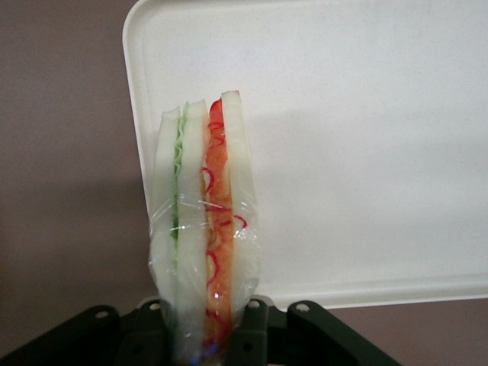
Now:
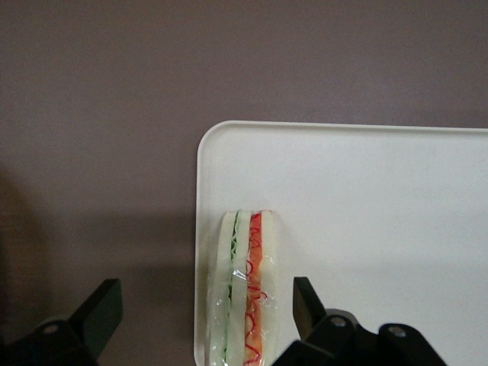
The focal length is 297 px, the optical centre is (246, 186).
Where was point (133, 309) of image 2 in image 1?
[86, 247]
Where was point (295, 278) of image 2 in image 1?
on the gripper
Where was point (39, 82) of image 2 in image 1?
out of view
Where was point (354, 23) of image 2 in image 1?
out of view
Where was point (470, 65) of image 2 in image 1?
out of view
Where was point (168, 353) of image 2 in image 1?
[135, 290]
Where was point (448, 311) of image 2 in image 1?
[447, 209]
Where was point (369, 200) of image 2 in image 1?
[348, 84]
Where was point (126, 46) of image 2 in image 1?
out of view
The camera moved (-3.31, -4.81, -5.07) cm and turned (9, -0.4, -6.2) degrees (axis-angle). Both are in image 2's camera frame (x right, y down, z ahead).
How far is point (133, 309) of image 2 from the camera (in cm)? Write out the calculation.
Match in image 1: (86, 247)
Lens distortion: small
Corrected for the turn = (86, 247) rotated by (-9, 0.4, 6.2) degrees = (74, 279)
Disparity in x = 74 − 133 = -59 px
Pixels from centre = 74 − 246 = -172 px
Depth = (focal length × move right − pixels from centre × move ahead) ÷ disparity = (297 × (-3.31) − (-172) × (-5.07)) ÷ (-59) = (-983.07 − 872.04) ÷ (-59) = -1855.11 ÷ (-59) = 31.4 cm
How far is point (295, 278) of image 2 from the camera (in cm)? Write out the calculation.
Match in image 1: it moves with the camera, so can't triangulate
Depth by eye ≈ 14.3 cm
